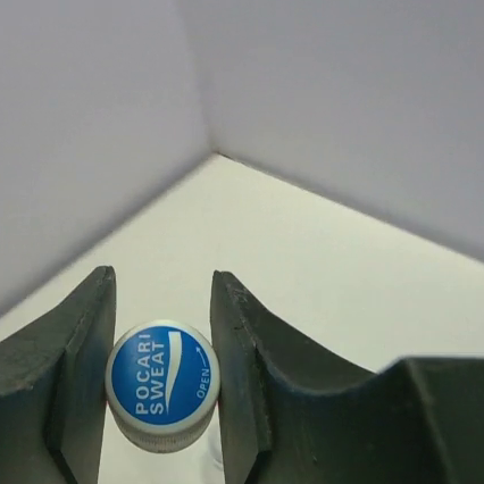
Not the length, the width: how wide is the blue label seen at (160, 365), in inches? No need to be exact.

1

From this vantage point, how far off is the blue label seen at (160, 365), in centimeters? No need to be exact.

12

